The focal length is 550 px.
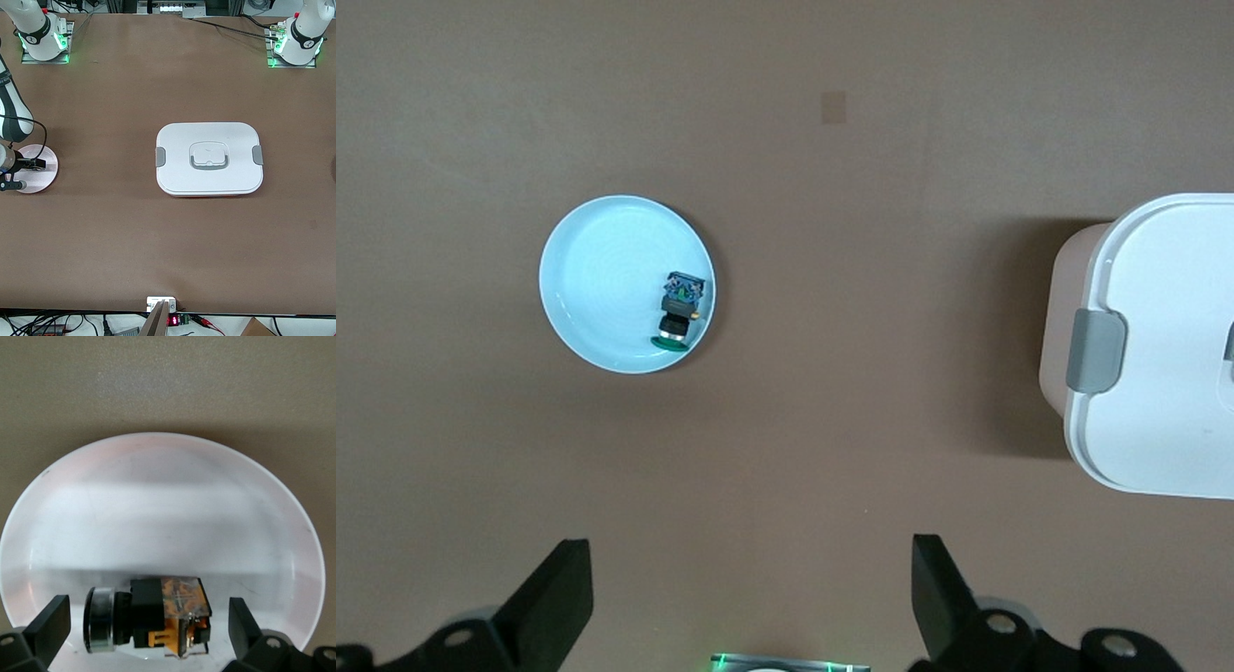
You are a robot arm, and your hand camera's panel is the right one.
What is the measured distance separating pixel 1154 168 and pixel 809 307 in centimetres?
36.2

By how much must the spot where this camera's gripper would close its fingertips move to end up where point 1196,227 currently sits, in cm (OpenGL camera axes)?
(30.5, 14.5, -22.5)

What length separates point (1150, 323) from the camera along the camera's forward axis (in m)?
0.407

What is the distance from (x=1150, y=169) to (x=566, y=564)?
1.983 feet

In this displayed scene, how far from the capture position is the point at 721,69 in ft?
1.721

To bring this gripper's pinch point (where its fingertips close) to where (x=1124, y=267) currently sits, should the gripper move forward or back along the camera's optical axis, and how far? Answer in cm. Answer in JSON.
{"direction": "forward", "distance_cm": 23.4}

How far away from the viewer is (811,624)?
65.6 cm

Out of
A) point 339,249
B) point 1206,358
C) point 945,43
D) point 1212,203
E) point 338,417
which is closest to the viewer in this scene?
point 1212,203

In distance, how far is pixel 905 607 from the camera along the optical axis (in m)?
0.643

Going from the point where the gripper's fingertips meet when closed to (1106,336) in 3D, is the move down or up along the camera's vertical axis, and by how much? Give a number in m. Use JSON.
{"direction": "up", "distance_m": 0.066}

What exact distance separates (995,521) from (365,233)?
0.761 metres

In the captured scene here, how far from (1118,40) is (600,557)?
774mm

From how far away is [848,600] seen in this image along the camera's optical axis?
64.6cm

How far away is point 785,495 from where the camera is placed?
0.620 meters

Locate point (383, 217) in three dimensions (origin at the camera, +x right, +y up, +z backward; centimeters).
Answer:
(-43.4, 13.3, -57.6)

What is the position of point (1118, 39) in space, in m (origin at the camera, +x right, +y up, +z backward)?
(0.305, 0.281, -0.500)

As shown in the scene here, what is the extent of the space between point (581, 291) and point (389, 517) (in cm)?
38.3

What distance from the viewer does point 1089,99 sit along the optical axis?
1.681 ft

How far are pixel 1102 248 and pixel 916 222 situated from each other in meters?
0.186

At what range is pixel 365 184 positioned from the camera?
569 mm

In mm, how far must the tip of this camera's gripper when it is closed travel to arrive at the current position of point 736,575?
531

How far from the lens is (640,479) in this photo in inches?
24.66

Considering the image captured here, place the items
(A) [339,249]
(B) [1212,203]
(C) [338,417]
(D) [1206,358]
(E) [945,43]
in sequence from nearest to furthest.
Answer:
(B) [1212,203]
(D) [1206,358]
(E) [945,43]
(A) [339,249]
(C) [338,417]

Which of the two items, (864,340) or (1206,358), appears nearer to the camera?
(1206,358)

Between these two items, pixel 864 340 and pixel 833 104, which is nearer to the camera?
pixel 833 104

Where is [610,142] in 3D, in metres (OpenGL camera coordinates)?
(-0.181, 0.201, -0.546)

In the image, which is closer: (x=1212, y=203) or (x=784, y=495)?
(x=1212, y=203)
